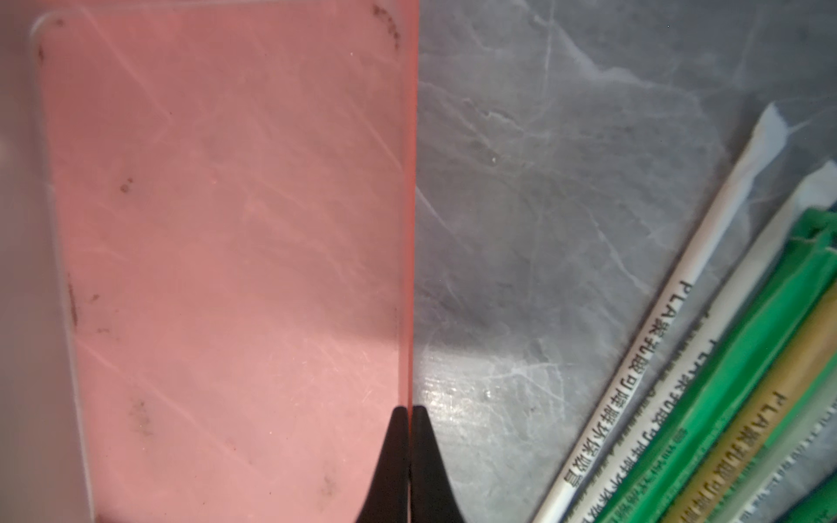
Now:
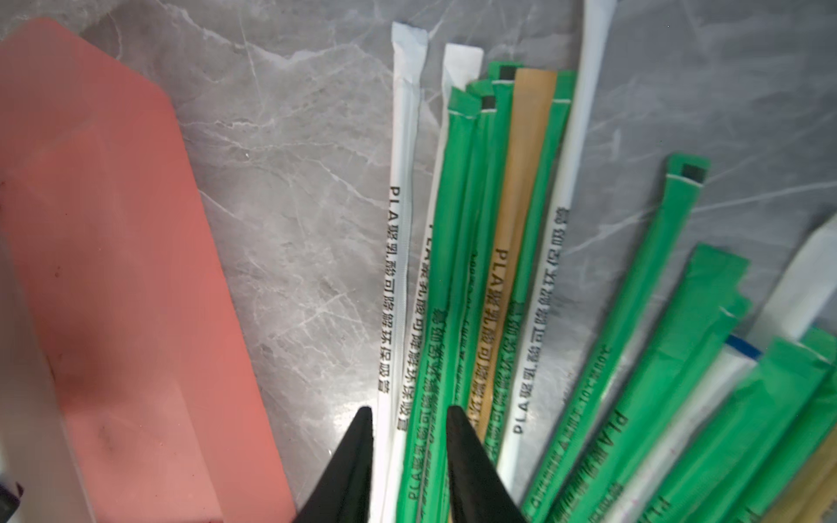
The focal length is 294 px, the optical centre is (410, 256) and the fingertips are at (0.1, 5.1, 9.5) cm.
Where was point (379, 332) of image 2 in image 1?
[584, 419]
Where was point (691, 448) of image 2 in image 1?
out of view
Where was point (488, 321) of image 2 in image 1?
[733, 458]
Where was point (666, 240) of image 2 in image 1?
out of view
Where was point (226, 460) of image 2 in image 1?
out of view
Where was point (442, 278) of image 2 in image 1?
[704, 400]
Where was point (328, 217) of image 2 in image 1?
[572, 276]
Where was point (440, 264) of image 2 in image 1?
[709, 386]
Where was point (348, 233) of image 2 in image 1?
[589, 302]
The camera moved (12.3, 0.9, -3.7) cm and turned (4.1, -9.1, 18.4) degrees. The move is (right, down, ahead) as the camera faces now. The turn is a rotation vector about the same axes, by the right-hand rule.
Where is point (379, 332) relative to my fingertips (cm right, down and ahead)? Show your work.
In image 1: (584, 419)
Lens distortion: small
Without the rotation = (584, 419) rotated by (-4.1, 9.1, -18.4) degrees = (720, 388)
Parallax in x = 720 - 379 = 341 px
Pixels from centre = 720 - 410 = 310 px
Depth = (focal length · move right - pixels from centre · move ahead) / parallax = (294 · 12.3 - 310 · (-3.7)) / 341 = (3616.2 - (-1147)) / 341 = 4763.2 / 341 = 14.0 cm
Right of the camera ≈ -1.5 cm
Down from the camera ≈ 3.4 cm
From the fingertips = (right, down, depth) - fingertips = (-1.5, 3.4, 14.0) - (0.1, 5.1, 9.5) = (-1.6, -1.7, 4.5) cm
Between the fingers? no
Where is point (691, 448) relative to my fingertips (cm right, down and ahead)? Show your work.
In image 1: out of view, so can't triangulate
Depth by eye ≈ 11.0 cm
Right of the camera ≈ 10.6 cm
Down from the camera ≈ 6.7 cm
From the fingertips = (right, down, depth) - fingertips = (10.6, 6.7, 11.0) - (0.1, 5.1, 9.5) = (10.5, 1.6, 1.5) cm
Between the fingers? no
